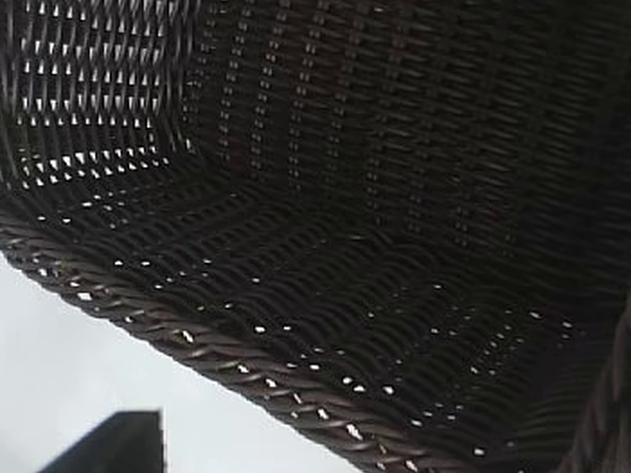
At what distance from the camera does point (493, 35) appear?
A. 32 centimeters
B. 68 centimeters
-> A
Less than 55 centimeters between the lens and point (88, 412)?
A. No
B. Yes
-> B
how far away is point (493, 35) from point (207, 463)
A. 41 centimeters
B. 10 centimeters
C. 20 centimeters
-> C
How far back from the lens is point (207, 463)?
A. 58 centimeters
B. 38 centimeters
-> B
